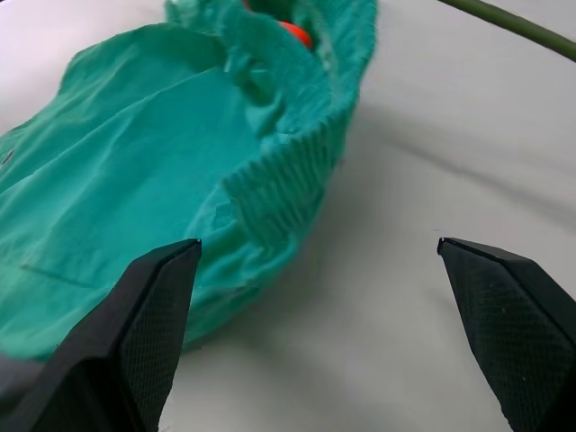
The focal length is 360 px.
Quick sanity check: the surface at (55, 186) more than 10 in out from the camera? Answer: No.
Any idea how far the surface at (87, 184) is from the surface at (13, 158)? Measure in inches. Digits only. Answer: 3
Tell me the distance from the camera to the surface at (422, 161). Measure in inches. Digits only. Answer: 7
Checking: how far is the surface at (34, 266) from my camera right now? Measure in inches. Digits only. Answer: 6
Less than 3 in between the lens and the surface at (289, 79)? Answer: No.
